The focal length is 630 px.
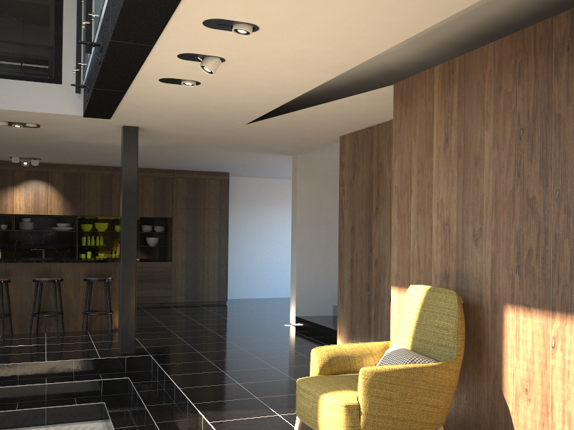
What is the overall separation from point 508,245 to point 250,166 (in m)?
8.37

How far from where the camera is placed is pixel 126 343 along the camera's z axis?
7.47 metres

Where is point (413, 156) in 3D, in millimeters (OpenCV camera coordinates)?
(985, -457, 4897)

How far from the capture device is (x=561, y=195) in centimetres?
346

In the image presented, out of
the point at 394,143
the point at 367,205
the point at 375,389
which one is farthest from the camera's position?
the point at 367,205

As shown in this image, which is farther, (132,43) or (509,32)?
(509,32)

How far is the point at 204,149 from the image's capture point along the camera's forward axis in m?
9.49

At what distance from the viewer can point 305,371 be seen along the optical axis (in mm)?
6565

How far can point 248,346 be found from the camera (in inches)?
317

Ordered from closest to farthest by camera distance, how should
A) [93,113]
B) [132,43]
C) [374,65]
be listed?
[132,43] < [374,65] < [93,113]

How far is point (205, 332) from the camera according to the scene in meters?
9.19

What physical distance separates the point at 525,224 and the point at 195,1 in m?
2.28

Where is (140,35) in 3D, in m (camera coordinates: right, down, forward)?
(-0.92, -1.13, 4.05)

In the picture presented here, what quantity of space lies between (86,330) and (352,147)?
4692 mm

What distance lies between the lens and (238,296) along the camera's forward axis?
13945 millimetres

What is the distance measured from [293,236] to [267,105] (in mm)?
4063

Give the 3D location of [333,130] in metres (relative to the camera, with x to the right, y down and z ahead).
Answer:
(0.56, -1.01, 7.61)

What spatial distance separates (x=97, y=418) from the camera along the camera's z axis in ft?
21.8

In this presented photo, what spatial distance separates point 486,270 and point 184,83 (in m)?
2.90

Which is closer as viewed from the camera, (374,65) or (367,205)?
(374,65)

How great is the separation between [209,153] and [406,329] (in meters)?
6.28

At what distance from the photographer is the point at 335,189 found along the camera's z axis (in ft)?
33.0

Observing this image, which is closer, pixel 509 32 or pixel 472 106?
pixel 472 106
